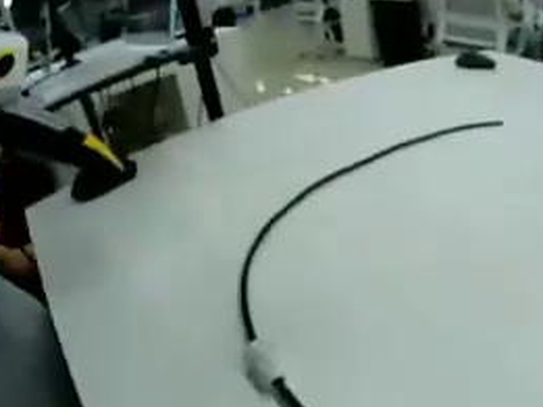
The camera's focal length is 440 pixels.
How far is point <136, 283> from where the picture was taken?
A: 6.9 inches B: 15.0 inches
B: 15.0 inches
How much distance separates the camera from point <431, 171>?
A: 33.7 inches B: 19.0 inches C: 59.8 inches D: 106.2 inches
B: 19.0 inches
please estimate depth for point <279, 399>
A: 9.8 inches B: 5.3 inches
A: 9.8 inches
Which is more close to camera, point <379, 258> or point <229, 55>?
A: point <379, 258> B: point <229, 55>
A: point <379, 258>
